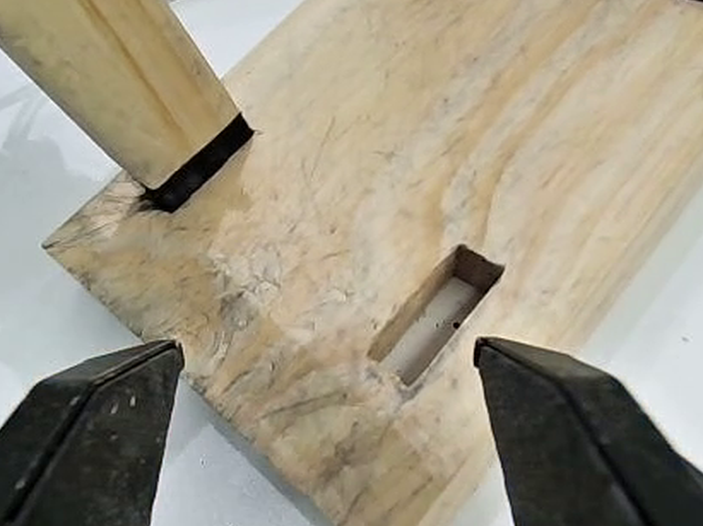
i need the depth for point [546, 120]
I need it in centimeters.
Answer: 14.4 cm or so.
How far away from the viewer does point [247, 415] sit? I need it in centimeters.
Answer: Approximately 12.0 cm.
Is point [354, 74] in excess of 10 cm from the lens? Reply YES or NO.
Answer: YES
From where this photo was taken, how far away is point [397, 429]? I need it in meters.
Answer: It's 0.112 m away.
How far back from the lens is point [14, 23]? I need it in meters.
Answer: I'd say 0.115 m.
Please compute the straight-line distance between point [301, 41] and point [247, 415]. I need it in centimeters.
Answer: It's about 12.6 cm.
